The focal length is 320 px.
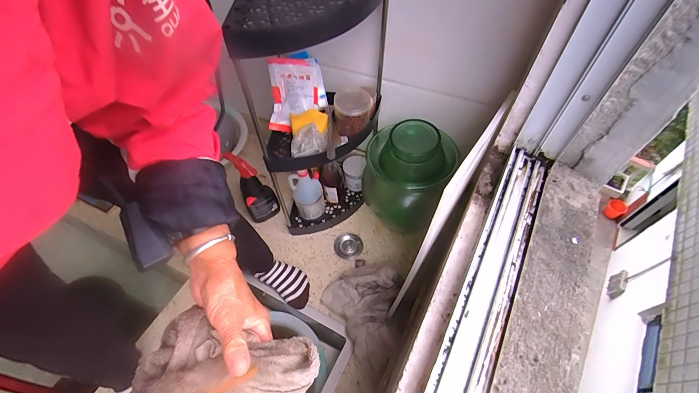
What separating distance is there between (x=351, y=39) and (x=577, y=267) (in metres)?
0.609

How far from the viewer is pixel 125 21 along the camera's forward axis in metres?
0.189

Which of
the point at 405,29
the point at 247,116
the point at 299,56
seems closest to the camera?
the point at 405,29

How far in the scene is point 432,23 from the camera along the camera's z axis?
605 millimetres

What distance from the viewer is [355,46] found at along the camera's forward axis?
0.710 m

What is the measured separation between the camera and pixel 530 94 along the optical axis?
18.84 inches

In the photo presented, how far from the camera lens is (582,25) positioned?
0.409 metres

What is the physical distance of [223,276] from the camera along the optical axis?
317 mm

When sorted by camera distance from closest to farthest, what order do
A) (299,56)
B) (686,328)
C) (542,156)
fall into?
1. (542,156)
2. (299,56)
3. (686,328)

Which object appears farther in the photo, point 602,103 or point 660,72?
point 602,103

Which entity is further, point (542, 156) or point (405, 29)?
point (405, 29)

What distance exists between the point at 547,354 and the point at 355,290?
17.80 inches

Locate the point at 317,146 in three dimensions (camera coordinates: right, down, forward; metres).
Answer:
(-0.072, -0.111, 0.706)

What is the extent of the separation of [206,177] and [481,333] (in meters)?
0.381

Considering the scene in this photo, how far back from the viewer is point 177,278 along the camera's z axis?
1693 millimetres

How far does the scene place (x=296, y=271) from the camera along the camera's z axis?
34.12 inches

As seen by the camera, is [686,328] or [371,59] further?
[686,328]

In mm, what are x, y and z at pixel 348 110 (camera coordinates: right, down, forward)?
(-2, -183, 669)

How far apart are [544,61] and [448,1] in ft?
0.601

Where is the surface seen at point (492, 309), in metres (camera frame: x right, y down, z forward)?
(0.190, 0.150, 0.419)

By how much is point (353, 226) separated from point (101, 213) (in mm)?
813

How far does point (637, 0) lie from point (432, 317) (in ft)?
1.479

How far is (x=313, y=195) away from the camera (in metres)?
0.849
